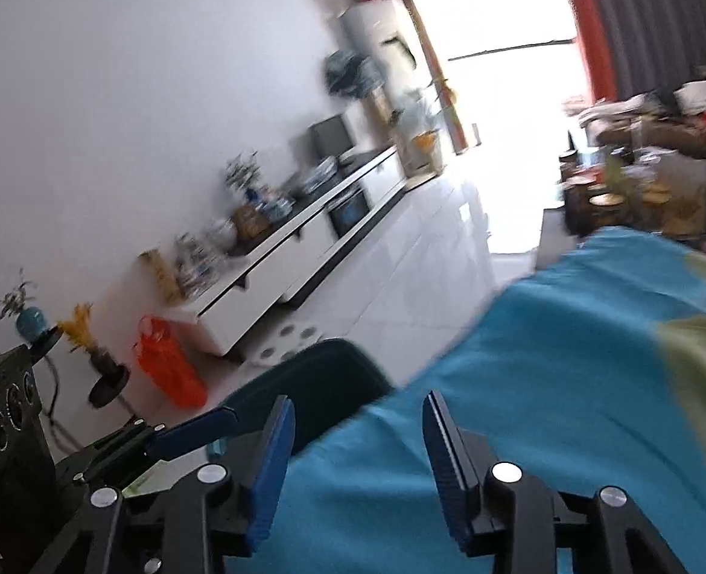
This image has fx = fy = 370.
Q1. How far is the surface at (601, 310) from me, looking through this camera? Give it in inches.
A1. 9.1

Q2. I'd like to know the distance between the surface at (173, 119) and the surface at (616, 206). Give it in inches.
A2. 76.2

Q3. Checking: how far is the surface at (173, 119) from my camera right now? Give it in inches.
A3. 63.8

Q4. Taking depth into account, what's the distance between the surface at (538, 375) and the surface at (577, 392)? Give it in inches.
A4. 1.2

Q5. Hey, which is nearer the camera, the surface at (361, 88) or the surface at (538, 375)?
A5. surface at (538, 375)

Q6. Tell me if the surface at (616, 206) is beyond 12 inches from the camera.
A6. yes

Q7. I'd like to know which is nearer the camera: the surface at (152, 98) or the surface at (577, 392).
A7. surface at (577, 392)

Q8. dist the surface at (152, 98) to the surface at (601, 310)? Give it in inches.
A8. 79.4

